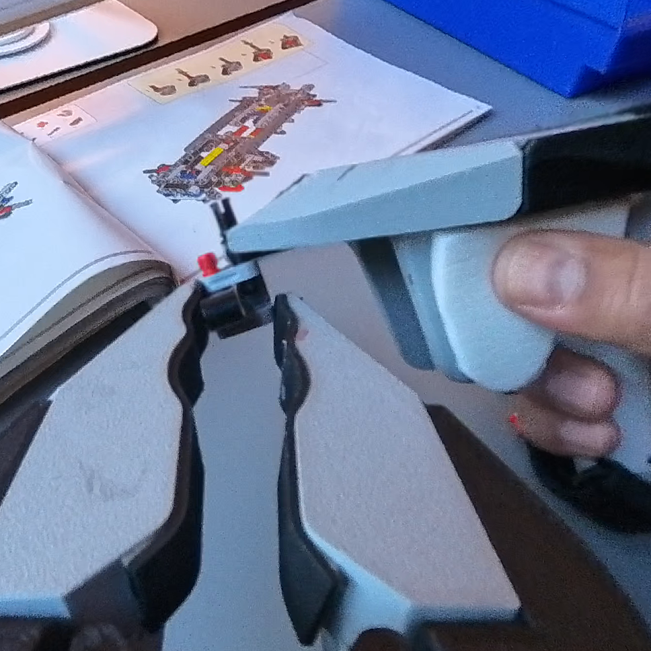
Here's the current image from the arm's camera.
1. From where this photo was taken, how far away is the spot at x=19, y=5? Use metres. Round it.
About 0.29 metres.
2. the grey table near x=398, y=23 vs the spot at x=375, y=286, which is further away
The grey table near x=398, y=23 is the farther one.
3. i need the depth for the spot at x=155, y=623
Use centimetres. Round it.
Somewhere near 7 centimetres.
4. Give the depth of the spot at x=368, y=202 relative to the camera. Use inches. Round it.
Looks like 5 inches.
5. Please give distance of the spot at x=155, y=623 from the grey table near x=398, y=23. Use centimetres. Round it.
Straight line: 51 centimetres.
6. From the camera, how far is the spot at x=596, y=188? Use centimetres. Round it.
The spot at x=596, y=188 sits about 13 centimetres away.
